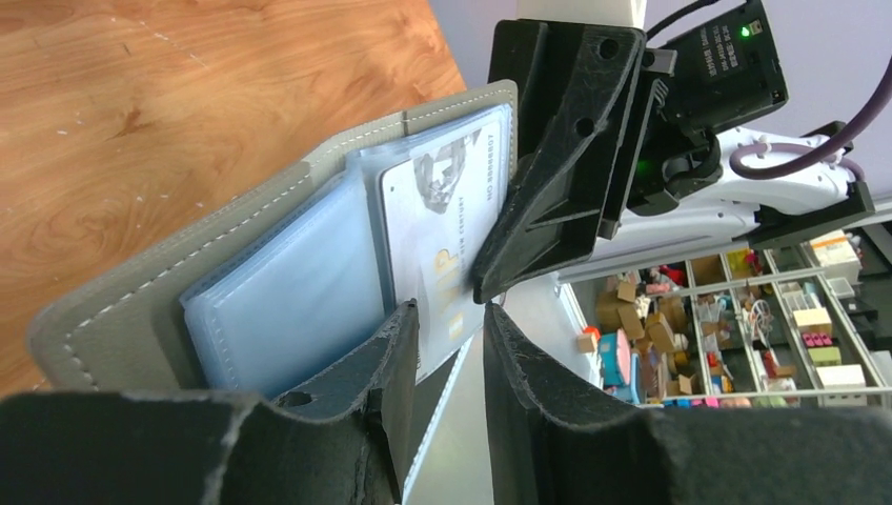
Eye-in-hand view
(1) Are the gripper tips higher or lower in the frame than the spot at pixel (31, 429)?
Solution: higher
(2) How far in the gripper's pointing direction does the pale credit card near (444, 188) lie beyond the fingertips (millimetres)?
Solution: 25 millimetres
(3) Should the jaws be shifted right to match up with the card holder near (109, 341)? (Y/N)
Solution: N
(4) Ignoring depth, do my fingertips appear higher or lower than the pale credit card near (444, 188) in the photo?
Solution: lower
